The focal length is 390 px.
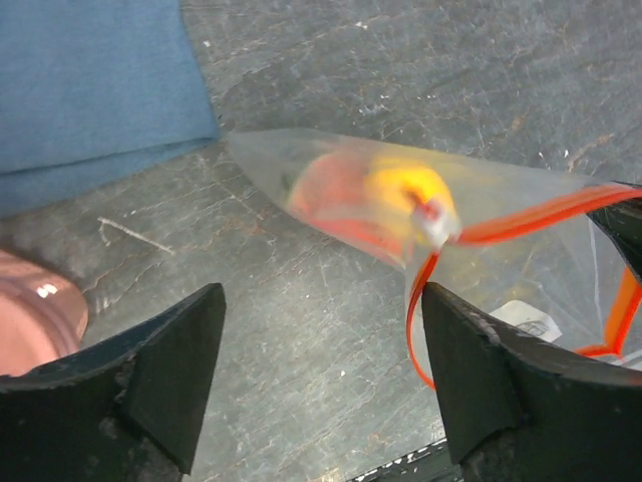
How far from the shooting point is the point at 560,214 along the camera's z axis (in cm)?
19.1

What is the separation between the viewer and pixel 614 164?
0.566m

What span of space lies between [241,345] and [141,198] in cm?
16.8

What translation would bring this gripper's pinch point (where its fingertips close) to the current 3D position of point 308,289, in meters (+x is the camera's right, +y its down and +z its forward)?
(-0.017, 0.032, 0.259)

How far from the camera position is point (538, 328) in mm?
527

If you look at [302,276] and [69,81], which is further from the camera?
[302,276]

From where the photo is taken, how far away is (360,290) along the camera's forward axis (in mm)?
430

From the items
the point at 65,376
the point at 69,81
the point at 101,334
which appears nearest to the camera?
the point at 65,376

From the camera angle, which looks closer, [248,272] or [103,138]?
[103,138]

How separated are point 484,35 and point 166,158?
0.398 m

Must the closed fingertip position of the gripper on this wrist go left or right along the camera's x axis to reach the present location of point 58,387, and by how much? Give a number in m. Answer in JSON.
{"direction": "left", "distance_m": 0.039}

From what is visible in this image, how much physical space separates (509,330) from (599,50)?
62.9 cm

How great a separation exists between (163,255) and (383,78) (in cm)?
29.3

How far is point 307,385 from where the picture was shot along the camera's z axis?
41.4 centimetres

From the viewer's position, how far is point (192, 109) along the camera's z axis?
34.9 cm

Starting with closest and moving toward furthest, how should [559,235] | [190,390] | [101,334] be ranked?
[190,390]
[101,334]
[559,235]

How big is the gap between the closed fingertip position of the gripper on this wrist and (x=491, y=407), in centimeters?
7.5

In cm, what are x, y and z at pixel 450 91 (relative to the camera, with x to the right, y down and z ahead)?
(14.6, -17.5, 45.9)

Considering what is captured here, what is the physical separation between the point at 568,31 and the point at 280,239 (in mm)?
481

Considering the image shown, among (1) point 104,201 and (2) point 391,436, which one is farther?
(2) point 391,436

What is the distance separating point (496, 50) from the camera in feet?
1.572

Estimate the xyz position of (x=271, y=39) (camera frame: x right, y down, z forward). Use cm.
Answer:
(-5.5, -19.7, 38.2)

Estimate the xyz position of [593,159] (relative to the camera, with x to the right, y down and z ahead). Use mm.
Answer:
(377, -115, 549)

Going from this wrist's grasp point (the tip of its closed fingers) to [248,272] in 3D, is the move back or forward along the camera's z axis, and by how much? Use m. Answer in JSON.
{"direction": "forward", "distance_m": 0.237}

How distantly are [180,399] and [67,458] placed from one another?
0.043 meters

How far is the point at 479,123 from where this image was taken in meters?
0.476

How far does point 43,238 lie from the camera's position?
1.062 feet
